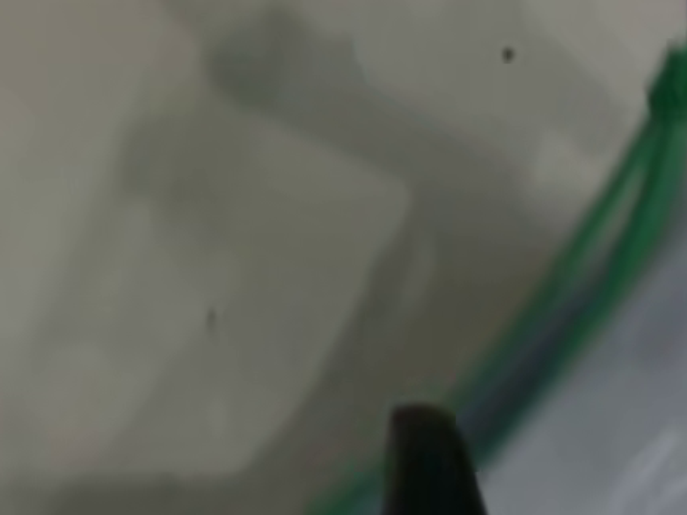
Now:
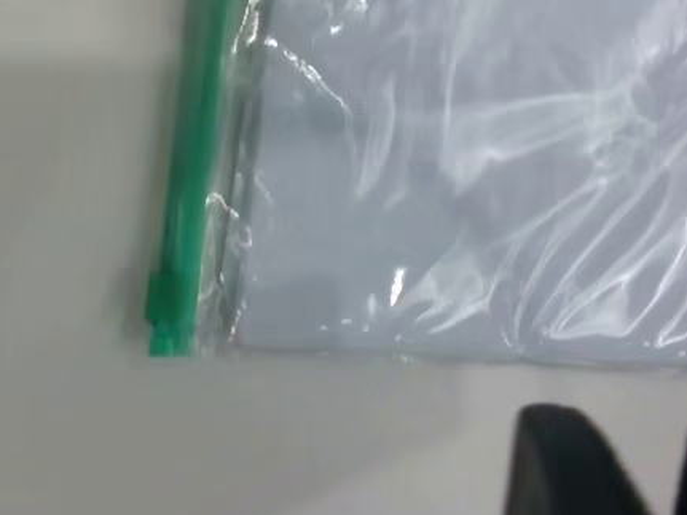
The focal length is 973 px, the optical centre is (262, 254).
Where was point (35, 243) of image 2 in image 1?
out of view
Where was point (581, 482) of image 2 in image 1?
on the gripper
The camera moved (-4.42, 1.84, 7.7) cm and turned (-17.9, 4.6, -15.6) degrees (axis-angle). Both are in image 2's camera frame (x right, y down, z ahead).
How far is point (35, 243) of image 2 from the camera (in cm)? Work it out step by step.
Same point in image 1: out of view, so can't triangulate
Depth ≈ 20.2 cm
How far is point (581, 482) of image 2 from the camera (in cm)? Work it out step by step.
Same point in image 1: it moves with the camera, so can't triangulate
Depth ≈ 10.5 cm
